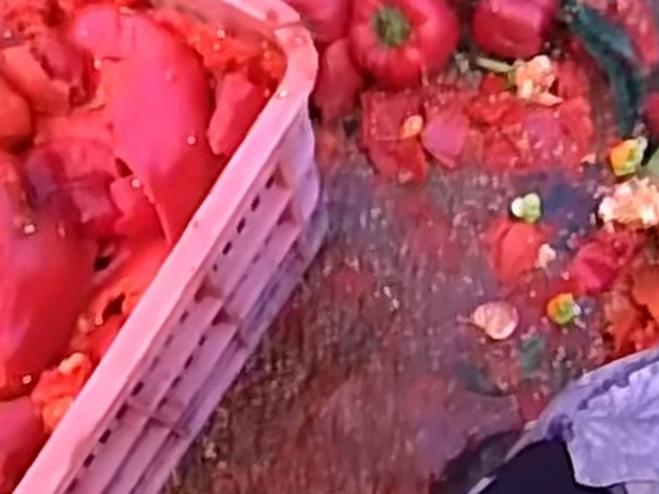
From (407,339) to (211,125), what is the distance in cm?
28.9

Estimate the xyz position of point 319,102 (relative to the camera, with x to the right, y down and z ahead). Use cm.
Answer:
(-0.8, -11.7, 83.3)

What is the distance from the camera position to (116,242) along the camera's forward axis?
1.847 ft

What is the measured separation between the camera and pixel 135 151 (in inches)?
21.88

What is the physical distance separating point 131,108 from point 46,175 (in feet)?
0.189

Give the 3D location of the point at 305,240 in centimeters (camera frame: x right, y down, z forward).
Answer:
(-1.8, -0.5, 78.9)

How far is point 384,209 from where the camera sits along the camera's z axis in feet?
2.695

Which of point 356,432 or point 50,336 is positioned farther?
point 356,432

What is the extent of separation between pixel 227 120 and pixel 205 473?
12.25 inches

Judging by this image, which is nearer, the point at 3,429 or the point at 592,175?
the point at 3,429

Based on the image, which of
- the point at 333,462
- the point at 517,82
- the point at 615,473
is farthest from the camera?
the point at 517,82

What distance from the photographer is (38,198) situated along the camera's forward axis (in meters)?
0.551

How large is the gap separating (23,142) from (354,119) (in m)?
0.341

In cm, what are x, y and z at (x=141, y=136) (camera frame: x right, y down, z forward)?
(-10.1, -6.0, 55.8)

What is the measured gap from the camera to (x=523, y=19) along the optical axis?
81.8 cm

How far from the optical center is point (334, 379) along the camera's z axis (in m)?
0.783

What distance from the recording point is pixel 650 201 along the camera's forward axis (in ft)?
2.541

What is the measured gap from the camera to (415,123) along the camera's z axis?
827mm

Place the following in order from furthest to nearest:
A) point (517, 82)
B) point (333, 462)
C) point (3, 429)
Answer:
point (517, 82) → point (333, 462) → point (3, 429)

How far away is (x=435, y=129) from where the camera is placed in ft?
2.741

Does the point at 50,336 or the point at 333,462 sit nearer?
the point at 50,336

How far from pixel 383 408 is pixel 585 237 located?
0.690 feet

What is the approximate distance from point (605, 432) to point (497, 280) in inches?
18.58
